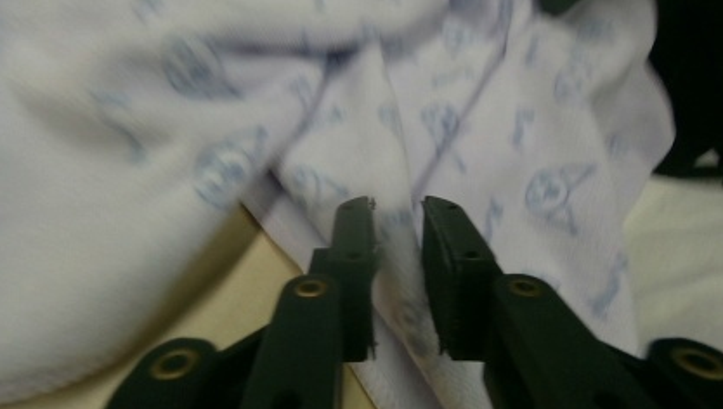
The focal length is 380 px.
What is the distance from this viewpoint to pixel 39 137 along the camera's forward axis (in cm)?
12.2

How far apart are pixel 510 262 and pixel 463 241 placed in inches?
3.15

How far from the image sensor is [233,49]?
0.161m

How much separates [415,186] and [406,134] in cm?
2.7

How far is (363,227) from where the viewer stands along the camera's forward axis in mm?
92

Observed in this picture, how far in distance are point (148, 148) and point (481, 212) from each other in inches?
5.26

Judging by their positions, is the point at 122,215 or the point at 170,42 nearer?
the point at 122,215

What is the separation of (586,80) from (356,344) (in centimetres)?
20.1

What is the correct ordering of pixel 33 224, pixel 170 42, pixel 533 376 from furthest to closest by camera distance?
pixel 170 42, pixel 33 224, pixel 533 376

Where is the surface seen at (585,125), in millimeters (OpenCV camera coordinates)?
(111, -39, 187)

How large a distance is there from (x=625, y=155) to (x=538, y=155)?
0.067 metres

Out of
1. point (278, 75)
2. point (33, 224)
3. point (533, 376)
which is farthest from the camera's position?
point (278, 75)

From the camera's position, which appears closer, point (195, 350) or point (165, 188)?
point (195, 350)

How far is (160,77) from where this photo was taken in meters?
0.144

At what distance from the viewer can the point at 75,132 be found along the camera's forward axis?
127mm

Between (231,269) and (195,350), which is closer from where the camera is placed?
(195,350)

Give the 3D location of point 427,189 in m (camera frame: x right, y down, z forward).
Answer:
(0.028, -0.006, 0.162)

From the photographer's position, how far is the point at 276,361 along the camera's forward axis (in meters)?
0.053

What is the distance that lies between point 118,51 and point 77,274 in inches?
3.34

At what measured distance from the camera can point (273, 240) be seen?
0.444ft

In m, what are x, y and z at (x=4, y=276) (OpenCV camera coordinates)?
(-0.091, 0.018, 0.096)

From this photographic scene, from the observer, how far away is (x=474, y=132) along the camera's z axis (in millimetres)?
180

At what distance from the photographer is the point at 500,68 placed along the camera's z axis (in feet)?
0.669
